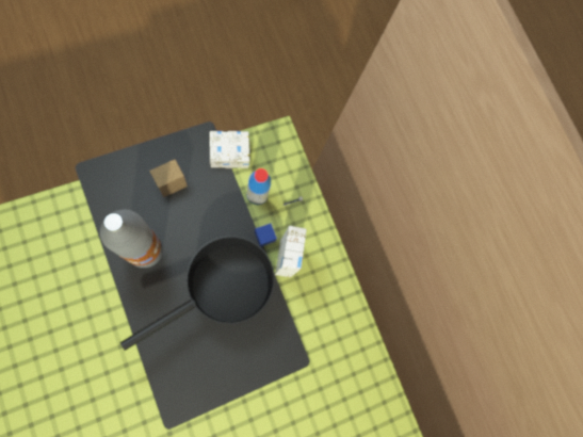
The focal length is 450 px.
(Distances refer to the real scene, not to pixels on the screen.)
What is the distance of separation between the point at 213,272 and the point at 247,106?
4.120ft

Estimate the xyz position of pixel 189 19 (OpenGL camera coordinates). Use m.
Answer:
(-0.512, 0.992, -2.242)

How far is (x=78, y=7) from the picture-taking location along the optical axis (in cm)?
217.8

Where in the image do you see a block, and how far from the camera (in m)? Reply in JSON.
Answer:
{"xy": [265, 235], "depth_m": 1.121}

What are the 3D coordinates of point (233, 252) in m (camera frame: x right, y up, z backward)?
(-0.147, -0.086, -1.139)

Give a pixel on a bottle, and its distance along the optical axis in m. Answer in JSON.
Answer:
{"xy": [258, 187], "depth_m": 1.056}

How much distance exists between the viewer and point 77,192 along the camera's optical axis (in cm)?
112.8

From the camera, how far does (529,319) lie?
2.893ft

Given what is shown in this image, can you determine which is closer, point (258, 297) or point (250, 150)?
point (258, 297)

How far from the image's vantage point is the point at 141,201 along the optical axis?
1.14 m

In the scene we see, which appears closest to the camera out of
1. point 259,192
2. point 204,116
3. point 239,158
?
point 259,192

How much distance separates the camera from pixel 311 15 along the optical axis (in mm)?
2343

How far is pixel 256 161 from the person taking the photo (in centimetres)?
121.0

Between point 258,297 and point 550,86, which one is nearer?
point 550,86

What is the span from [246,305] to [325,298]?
0.20m

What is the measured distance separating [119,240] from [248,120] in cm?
140.8

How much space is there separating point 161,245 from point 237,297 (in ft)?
0.74

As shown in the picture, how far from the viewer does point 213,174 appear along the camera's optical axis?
1.18m

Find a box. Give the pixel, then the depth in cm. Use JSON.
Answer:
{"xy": [229, 149], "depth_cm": 114.9}

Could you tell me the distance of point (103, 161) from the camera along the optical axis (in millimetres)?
1153
